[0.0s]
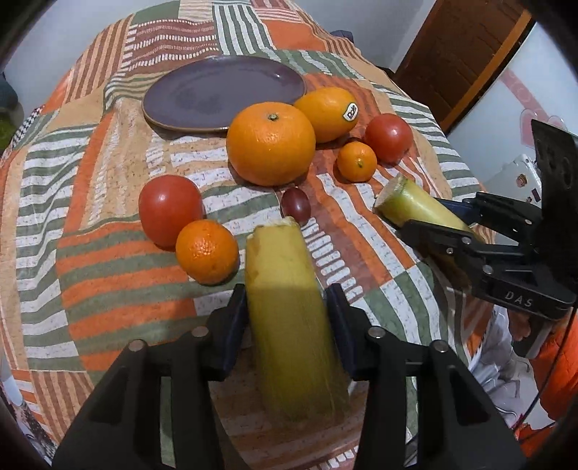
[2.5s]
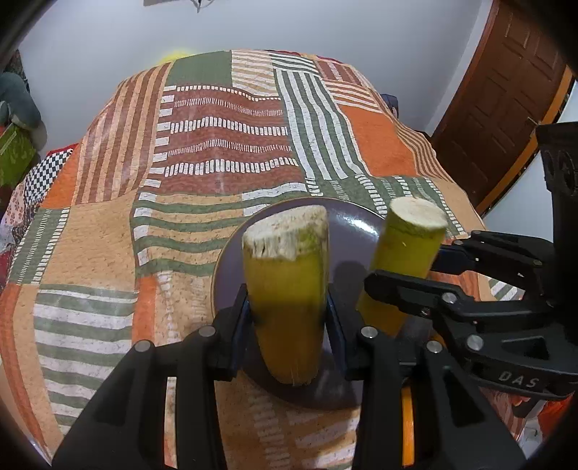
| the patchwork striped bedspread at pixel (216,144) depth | 250 mm |
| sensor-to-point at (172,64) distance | 267 mm |
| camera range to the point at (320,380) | 134 mm |
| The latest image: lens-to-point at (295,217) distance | 85 mm |
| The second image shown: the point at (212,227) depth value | 209 mm |
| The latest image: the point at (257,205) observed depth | 234 mm |
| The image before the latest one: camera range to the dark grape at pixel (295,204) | 144 mm |
